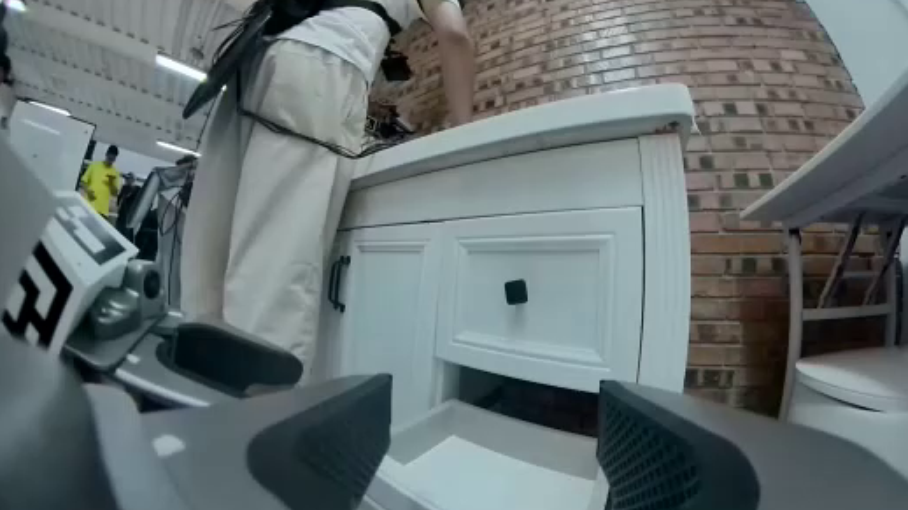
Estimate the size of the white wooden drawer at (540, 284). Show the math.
Physical span ≈ 21.5 cm
Edges: (536, 380), (544, 214)
Apparent span = sqrt((544 - 536)^2 + (380 - 214)^2) = 166 px
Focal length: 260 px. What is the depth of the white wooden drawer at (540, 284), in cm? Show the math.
Depth = focal length * physical span / apparent span = 260 * 21.5 / 166 = 33.7 cm
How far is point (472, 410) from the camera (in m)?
0.37
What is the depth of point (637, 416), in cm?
6.3
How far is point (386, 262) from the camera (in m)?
0.50
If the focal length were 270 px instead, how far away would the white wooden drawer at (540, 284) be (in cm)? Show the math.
Depth = focal length * physical span / apparent span = 270 * 21.5 / 166 = 35.0 cm
